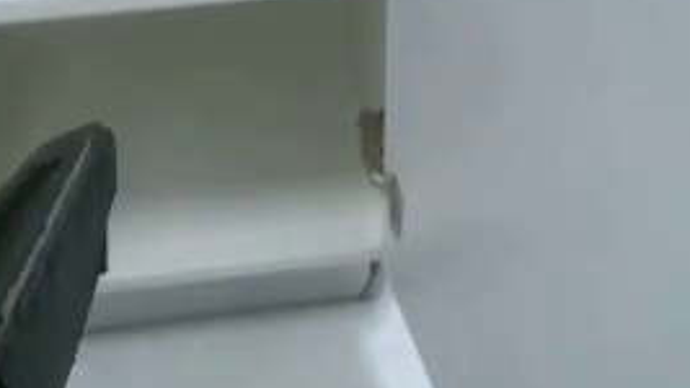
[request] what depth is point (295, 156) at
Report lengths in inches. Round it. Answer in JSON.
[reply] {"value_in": 30}
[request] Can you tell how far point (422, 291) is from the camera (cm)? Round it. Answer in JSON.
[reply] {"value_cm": 63}
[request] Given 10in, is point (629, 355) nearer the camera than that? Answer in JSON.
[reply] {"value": false}
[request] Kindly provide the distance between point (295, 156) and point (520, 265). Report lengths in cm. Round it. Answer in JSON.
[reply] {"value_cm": 39}
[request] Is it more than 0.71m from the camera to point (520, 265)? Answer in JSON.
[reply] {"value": false}
